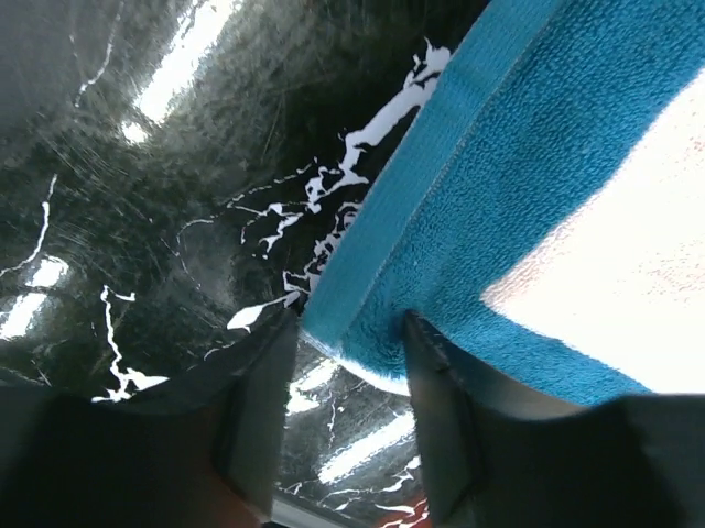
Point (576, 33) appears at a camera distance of 98 millimetres.
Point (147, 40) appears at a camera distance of 102 millimetres.
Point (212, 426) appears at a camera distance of 66 millimetres.
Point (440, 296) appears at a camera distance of 135 millimetres.
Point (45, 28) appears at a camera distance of 100 millimetres.
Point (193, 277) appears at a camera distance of 141 millimetres.
